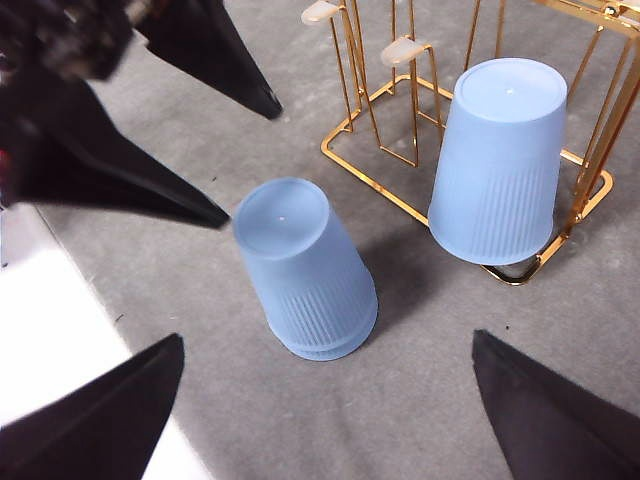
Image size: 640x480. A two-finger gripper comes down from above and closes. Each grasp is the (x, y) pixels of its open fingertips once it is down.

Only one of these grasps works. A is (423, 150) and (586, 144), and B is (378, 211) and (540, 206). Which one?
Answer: A

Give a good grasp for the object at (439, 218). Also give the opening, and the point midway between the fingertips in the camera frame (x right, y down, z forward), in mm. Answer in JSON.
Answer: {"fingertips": [[441, 110], [567, 174]], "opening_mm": 83, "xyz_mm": [98, -57, 259]}

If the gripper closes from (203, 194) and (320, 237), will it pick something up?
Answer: No

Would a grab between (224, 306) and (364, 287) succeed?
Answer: No

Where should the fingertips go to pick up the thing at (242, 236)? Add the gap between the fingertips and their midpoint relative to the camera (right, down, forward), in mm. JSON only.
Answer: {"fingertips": [[234, 289], [359, 221]], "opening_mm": 80, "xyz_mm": [-17, 9, 253]}

